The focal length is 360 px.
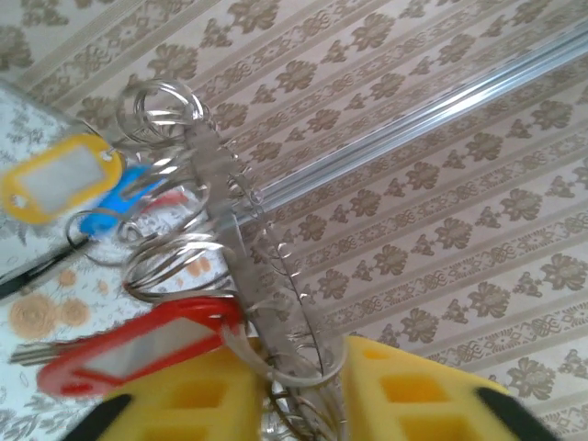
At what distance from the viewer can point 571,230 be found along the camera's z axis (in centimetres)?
64.4

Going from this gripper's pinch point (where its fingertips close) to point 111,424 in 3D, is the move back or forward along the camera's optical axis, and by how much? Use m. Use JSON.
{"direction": "back", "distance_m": 0.037}

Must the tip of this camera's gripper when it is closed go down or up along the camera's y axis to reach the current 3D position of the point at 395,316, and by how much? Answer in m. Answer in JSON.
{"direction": "down", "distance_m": 0.157}

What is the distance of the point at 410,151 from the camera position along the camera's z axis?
31.54 inches

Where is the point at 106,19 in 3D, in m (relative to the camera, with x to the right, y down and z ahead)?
(-0.227, -0.239, 0.420)

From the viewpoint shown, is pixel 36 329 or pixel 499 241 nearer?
pixel 36 329

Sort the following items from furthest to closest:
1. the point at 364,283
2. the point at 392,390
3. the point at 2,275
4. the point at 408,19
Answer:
1. the point at 364,283
2. the point at 408,19
3. the point at 2,275
4. the point at 392,390

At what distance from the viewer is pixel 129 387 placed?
0.07 m

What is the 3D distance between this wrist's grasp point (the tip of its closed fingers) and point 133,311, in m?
0.42

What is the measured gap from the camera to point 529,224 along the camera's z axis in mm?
672

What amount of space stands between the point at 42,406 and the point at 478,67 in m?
0.86

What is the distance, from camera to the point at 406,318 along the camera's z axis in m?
0.71

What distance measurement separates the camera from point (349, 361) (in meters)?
0.08

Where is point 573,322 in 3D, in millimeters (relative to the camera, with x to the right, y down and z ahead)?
(474, 173, 607)

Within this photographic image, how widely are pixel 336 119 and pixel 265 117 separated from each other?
15.8 cm

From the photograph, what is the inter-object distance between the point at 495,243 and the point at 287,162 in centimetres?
46.0

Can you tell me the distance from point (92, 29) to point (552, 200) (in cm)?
79.1

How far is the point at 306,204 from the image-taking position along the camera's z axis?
34.03 inches

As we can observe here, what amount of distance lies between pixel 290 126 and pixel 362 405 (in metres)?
0.68

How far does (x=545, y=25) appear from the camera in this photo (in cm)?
66.8

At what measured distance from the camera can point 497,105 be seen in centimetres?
75.4

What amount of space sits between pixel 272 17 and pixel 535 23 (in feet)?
1.67

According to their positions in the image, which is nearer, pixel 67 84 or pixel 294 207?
pixel 67 84

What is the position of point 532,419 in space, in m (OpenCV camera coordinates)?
(0.037, 0.031, 0.055)

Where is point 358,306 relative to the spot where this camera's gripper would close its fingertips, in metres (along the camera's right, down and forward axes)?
(0.127, 0.144, 0.655)

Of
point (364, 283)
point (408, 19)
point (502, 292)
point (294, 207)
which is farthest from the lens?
point (294, 207)

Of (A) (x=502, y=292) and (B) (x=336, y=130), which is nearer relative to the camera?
(A) (x=502, y=292)
